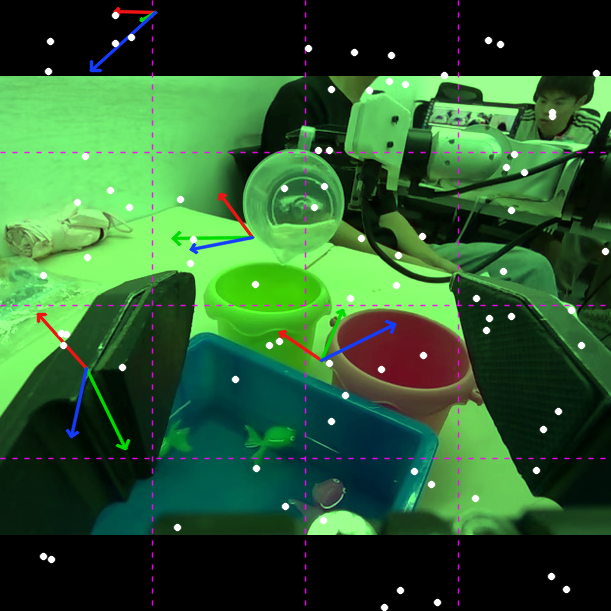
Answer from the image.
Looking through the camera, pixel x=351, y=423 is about 26.8 centimeters away.
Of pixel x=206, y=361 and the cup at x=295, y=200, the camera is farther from the cup at x=295, y=200.
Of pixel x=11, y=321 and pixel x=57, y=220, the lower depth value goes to pixel x=11, y=321.
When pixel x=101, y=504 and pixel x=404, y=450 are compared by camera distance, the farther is pixel x=404, y=450.
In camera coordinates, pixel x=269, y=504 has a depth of 25.9 centimeters.
